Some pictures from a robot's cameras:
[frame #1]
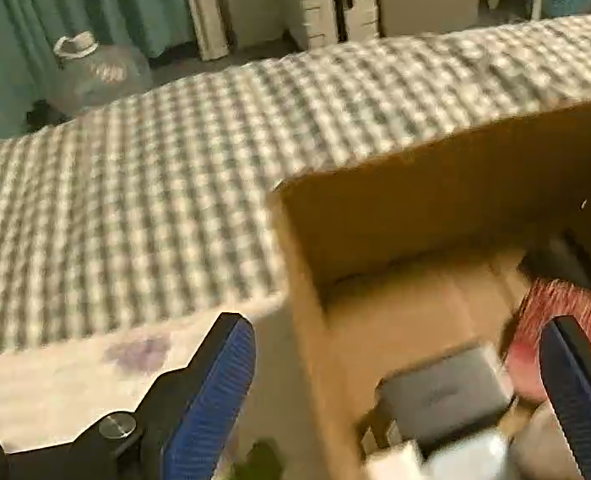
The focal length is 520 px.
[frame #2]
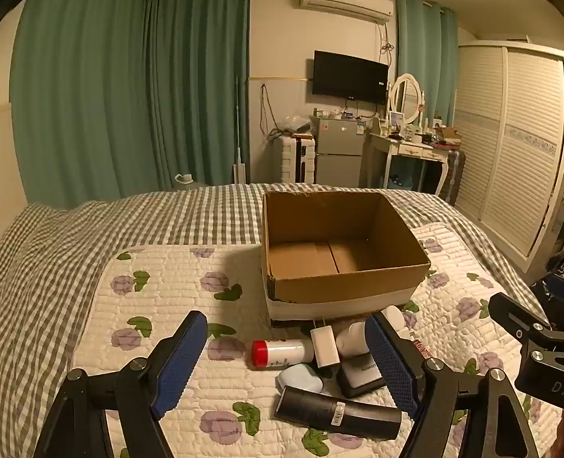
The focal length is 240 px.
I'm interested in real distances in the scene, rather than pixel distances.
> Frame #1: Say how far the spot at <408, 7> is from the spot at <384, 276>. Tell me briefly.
Roughly 170.4 centimetres in a straight line.
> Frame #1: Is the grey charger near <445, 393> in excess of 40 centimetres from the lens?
No.
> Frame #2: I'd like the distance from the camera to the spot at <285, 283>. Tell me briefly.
Estimated at 26.1 centimetres.
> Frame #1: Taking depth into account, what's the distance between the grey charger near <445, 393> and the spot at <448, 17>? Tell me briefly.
It comes to 189.5 centimetres.
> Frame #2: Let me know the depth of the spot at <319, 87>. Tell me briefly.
Maybe 193.5 centimetres.
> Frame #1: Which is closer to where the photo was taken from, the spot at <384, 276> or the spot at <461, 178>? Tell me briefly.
The spot at <461, 178>, it seems.
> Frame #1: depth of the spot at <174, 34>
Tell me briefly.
209.9 centimetres from the camera.
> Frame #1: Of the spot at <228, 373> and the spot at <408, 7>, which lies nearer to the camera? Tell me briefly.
The spot at <228, 373> is nearer the lens.
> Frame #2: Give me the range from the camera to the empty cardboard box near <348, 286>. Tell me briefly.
Approximately 27.6 centimetres.
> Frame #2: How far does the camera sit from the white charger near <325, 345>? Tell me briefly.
Roughly 27.3 centimetres from the viewpoint.
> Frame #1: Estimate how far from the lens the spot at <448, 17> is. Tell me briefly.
Around 181.8 centimetres.
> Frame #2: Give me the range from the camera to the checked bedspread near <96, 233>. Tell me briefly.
About 43.9 centimetres.
